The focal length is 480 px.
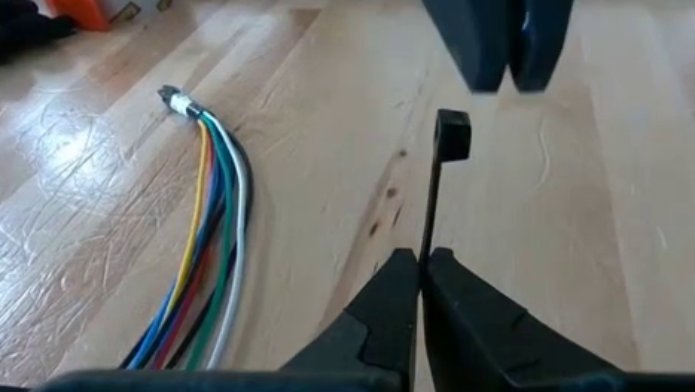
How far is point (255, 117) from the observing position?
26.3 cm

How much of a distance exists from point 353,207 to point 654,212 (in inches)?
4.61

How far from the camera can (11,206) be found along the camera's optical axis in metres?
0.23

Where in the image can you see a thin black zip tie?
(433,193)

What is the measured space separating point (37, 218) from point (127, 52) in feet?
0.55

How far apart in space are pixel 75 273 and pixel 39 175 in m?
0.08

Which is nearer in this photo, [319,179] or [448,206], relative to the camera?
[448,206]

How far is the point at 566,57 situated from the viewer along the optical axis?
27.1 centimetres

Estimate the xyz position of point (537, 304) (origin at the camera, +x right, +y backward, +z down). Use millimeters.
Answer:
(63, -156, 36)

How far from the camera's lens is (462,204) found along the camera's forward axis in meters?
0.19

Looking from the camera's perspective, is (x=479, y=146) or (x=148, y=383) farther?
(x=479, y=146)

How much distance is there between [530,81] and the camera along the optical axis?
74mm

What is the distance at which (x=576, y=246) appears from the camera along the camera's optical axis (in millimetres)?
172

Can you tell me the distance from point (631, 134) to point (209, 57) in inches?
10.11

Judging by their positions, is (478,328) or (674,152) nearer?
(478,328)

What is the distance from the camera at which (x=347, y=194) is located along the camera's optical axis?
0.681ft

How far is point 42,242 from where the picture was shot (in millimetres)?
209

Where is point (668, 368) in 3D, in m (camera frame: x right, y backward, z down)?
(0.093, -0.135, 0.050)
